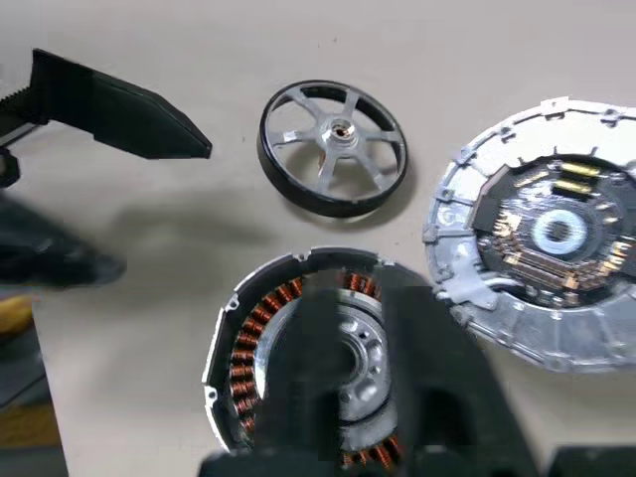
Operator: Estimate how far from the lens pixel 170,408 is.
Robot: Roughly 15.2 centimetres.
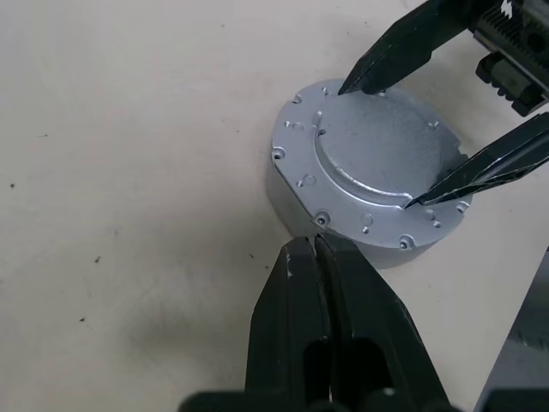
Operator: Estimate how far from the lens pixel 327,328 is.
Robot: Roughly 6.2 centimetres.
